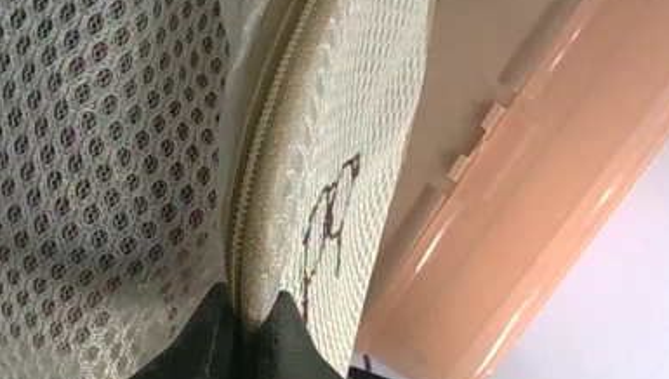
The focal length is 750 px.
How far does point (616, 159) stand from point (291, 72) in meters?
0.497

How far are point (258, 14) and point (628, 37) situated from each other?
1.639ft

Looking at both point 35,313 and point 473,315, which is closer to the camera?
point 35,313

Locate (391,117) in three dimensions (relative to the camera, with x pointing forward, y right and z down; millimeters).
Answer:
(205, 15, -19)

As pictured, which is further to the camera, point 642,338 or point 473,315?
point 642,338

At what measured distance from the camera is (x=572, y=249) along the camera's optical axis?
0.593 metres

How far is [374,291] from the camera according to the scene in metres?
0.619

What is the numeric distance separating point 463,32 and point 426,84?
0.159 ft

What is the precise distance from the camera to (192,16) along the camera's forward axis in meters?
0.134

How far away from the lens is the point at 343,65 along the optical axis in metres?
0.145

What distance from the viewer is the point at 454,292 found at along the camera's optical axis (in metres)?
0.615

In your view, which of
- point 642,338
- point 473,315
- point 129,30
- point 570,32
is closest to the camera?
point 129,30

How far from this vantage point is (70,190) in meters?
0.136

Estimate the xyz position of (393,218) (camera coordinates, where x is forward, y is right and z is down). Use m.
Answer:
(0.612, 0.047, 0.023)

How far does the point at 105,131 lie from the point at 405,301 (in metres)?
0.512

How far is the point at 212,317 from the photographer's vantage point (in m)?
0.119

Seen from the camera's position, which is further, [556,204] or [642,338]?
[642,338]

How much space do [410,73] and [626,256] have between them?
0.618m

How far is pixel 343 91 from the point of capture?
0.151m

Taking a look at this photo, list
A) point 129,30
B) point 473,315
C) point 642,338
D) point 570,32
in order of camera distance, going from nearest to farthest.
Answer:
1. point 129,30
2. point 570,32
3. point 473,315
4. point 642,338

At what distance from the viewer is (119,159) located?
0.136 metres

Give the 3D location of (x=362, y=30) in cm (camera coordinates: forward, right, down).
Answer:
(15.2, 0.5, -3.2)

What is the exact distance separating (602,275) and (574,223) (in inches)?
8.35
